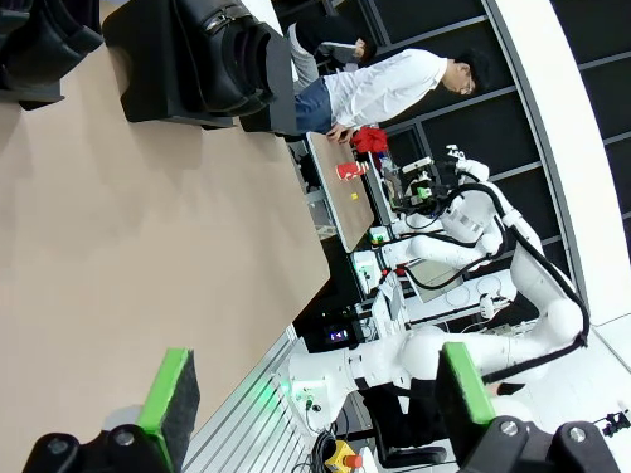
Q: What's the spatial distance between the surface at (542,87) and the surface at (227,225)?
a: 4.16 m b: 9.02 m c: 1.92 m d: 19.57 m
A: a: 4.16 m
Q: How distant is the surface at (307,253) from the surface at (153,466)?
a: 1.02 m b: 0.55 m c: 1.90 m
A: a: 1.02 m
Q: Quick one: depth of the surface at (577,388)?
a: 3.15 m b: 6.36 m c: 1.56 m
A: a: 3.15 m
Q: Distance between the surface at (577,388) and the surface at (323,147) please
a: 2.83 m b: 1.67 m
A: a: 2.83 m
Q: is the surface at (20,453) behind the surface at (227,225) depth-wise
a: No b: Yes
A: a: No
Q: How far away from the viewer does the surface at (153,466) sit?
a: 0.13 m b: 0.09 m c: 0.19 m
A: b: 0.09 m
